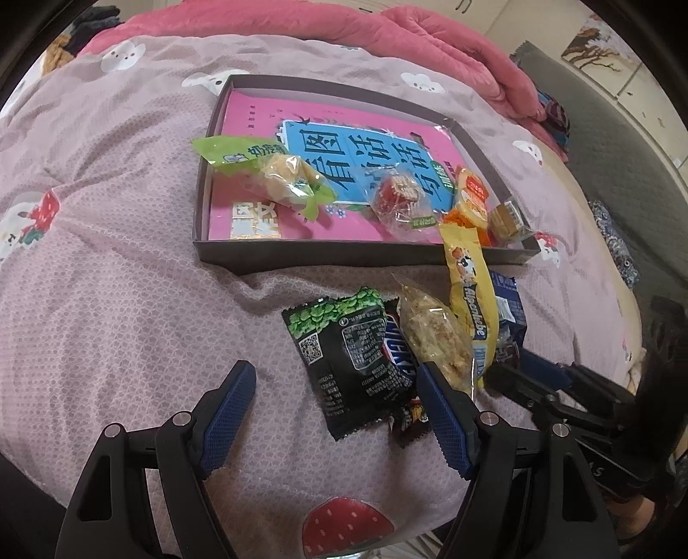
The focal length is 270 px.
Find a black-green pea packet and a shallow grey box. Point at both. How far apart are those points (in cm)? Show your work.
Black-green pea packet: pixel (359, 385), depth ≈ 11.5 cm
Shallow grey box: pixel (242, 257), depth ≈ 12.6 cm
Offset in the image plane ≈ 8.3 cm
Depth offset = 12.6 − 11.5 = 1.1 cm
Straight-line distance = √(offset in the image plane² + depth offset²) = √(8.3² + 1.1²) = 8.4 cm
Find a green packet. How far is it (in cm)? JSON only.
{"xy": [280, 177], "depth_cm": 14.7}
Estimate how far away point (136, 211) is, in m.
0.129
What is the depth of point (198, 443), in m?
0.062
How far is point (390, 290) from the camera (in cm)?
16.6
